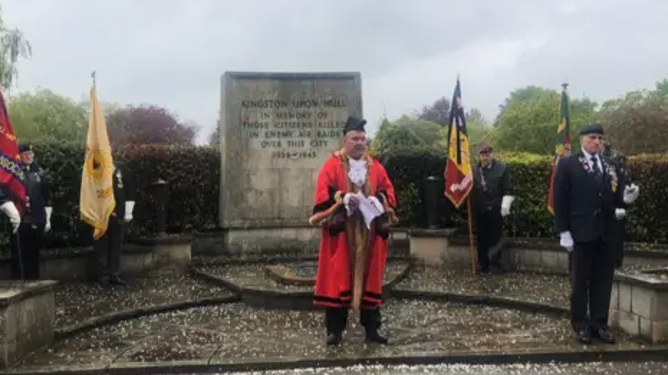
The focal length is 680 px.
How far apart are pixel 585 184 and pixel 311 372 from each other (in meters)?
2.86

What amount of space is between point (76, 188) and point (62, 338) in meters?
4.70

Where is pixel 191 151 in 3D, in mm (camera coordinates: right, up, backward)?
(-2633, 664, -12531)

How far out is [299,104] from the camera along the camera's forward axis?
12.4 metres

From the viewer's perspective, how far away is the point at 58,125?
48920 mm

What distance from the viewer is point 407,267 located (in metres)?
10.1

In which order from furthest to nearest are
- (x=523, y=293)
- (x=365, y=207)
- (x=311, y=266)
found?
(x=311, y=266) → (x=523, y=293) → (x=365, y=207)

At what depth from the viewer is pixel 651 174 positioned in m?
10.3

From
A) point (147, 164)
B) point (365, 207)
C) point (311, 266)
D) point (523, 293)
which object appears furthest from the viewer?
point (147, 164)

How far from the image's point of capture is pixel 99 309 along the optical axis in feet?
25.4

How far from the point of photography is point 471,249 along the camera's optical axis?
33.3 ft

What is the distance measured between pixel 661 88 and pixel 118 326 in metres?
56.5

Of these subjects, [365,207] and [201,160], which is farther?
[201,160]

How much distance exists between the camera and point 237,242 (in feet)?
40.1

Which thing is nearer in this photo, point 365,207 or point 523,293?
point 365,207

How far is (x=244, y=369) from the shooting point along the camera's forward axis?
5.36 meters

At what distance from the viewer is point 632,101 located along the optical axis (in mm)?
43370

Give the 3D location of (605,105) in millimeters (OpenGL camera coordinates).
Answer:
(19349, 5835, -48185)

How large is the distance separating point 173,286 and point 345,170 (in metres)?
4.49

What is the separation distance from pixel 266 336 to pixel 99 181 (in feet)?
13.1

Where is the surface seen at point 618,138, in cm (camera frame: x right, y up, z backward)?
(1499, 257, -3560)

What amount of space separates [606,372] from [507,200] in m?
4.86

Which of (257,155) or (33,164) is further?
(257,155)
